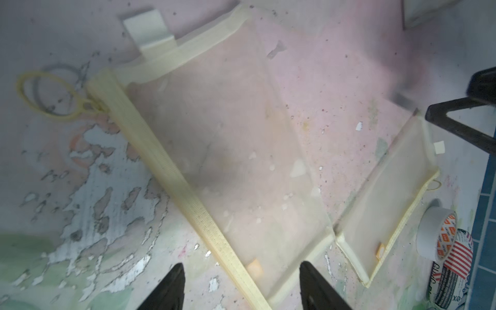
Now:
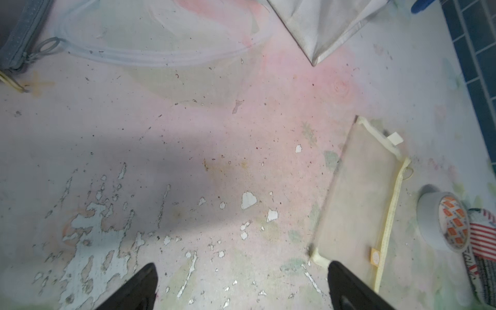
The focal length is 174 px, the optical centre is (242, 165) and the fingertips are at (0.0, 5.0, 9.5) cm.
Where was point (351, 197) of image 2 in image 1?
[383, 193]
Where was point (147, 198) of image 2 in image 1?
[192, 131]
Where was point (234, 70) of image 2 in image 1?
out of view
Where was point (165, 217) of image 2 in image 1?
[209, 163]
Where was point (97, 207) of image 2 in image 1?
[124, 122]
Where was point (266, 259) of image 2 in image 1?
[298, 236]
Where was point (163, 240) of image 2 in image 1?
[201, 189]
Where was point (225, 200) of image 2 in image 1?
[277, 162]
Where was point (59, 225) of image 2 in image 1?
[65, 133]
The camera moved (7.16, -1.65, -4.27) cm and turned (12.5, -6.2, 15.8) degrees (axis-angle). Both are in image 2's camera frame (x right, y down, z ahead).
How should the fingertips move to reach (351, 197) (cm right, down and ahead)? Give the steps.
In image 1: (383, 193)
Lens distortion: small
Without the rotation = (383, 193) rotated by (-12.5, 6.2, -15.8) degrees = (432, 189)
Shift in x = 432 - 351 = 81 px
Pixels from centre = 432 - 242 = 190 px
Depth = (focal length × move right - pixels from centre × move ahead) / shift = (174 × 7.16 - 190 × (-4.27)) / 81 = (1245.84 - (-811.3)) / 81 = 2057.14 / 81 = 25.4 cm
Right of the camera ≈ 15.9 cm
Down from the camera ≈ 4.3 cm
From the fingertips = (right, down, depth) - fingertips = (15.9, 4.3, 25.4) - (0.0, 5.0, 9.5) = (15.9, -0.7, 15.9) cm
Is that point where the fingertips would close? no
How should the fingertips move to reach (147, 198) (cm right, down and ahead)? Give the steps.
In image 1: (192, 131)
Lens distortion: small
Without the rotation = (192, 131) rotated by (-12.5, 6.2, -15.8) degrees = (210, 181)
Shift in x = 210 - 147 = 63 px
Pixels from centre = 210 - 242 = -32 px
Depth = (focal length × move right - pixels from centre × move ahead) / shift = (174 × 7.16 - (-32) × (-4.27)) / 63 = (1245.84 - 136.64) / 63 = 1109.2 / 63 = 17.6 cm
Right of the camera ≈ -9.6 cm
Down from the camera ≈ 3.0 cm
From the fingertips = (right, down, depth) - fingertips = (-9.6, 3.0, 17.6) - (0.0, 5.0, 9.5) = (-9.6, -2.0, 8.1) cm
Is that point where the fingertips would close? no
